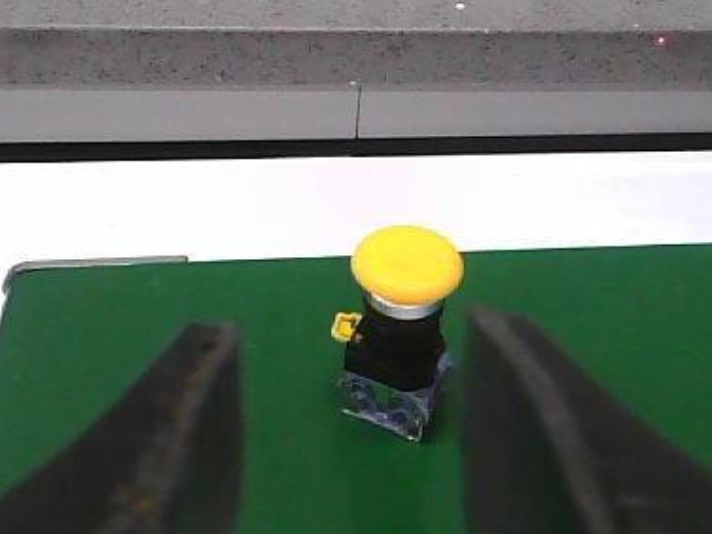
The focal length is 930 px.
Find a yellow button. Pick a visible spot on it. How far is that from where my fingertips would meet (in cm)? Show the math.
Where the fingertips would meet: at (344, 433), depth: about 11.6 cm
Yellow button: at (408, 264), depth: about 32.2 cm
Ahead = object depth - fingertip depth = 32.2 - 11.6 = 20.6 cm
Right of the fingertips: about 2.1 cm
Down from the fingertips: about 0.0 cm
Distance = sqrt(ahead^2 + right^2 + down^2) = sqrt(20.6^2 + 2.1^2 + 0.0^2) = 20.7 cm
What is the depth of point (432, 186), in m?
0.599
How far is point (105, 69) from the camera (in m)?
0.569
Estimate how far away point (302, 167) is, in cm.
60.9
